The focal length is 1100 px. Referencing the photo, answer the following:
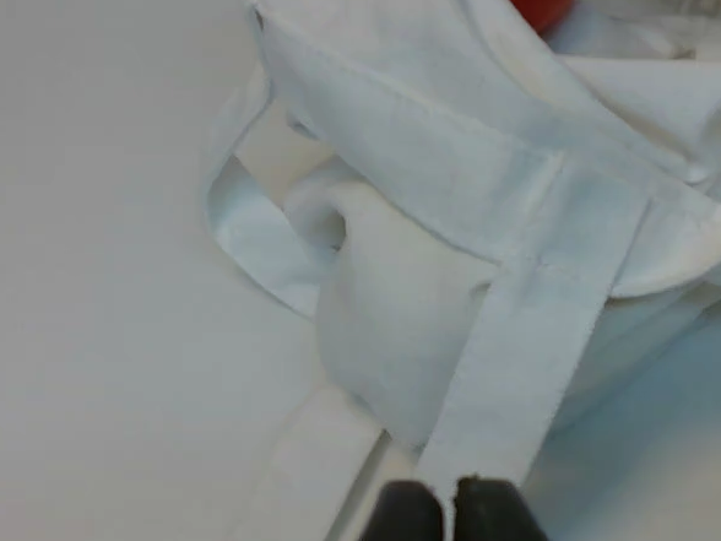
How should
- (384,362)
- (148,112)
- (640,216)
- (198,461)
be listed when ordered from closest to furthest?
1. (640,216)
2. (384,362)
3. (198,461)
4. (148,112)

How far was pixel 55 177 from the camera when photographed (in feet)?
1.323

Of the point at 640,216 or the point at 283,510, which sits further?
the point at 283,510

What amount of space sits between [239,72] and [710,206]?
0.862ft

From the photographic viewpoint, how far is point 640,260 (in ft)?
0.734

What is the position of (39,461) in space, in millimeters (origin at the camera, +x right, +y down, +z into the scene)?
(-86, 52, 304)

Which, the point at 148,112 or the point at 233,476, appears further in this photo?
the point at 148,112

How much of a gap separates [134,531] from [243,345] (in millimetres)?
68

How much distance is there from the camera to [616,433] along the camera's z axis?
0.290 m

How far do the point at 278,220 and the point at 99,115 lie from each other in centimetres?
12.8

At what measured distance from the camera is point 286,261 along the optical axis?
1.096 ft

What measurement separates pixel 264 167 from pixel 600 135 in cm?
20.0

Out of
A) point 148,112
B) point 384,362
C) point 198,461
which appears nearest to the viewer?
point 384,362

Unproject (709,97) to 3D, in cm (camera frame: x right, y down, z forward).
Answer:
(6.8, -3.4, 21.3)

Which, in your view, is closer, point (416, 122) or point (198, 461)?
point (416, 122)

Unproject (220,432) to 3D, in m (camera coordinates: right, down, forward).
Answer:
(-0.038, 0.044, 0.305)

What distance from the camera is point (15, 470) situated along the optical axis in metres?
0.303

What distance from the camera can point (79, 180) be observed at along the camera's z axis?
0.399 metres

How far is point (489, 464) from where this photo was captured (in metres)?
0.234

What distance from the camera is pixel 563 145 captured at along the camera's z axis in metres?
0.217

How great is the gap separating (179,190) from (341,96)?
167 mm

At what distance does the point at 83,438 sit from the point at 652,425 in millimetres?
155

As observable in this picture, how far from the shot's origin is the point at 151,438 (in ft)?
1.005
